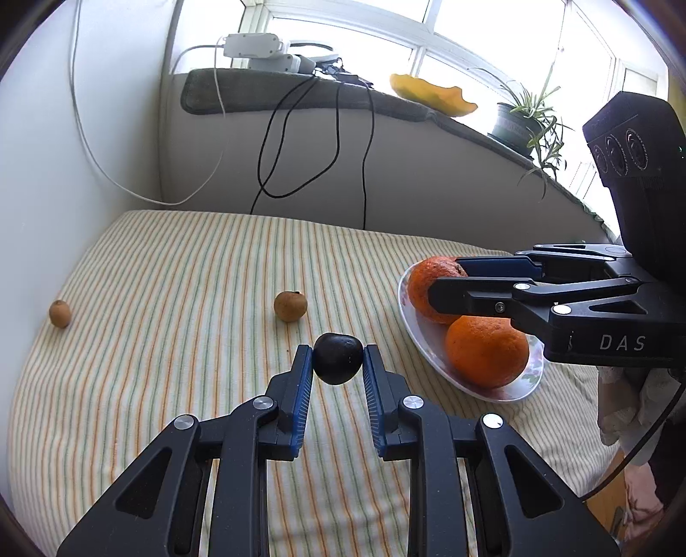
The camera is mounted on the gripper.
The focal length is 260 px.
the small dark round fruit at 338,358 observed depth = 11.3 centimetres
the potted plant at 521,124 observed depth = 41.6 centimetres
the striped cloth at 193,266 observed depth = 23.6 centimetres
the yellow peel at 433,94 observed depth = 36.5 centimetres
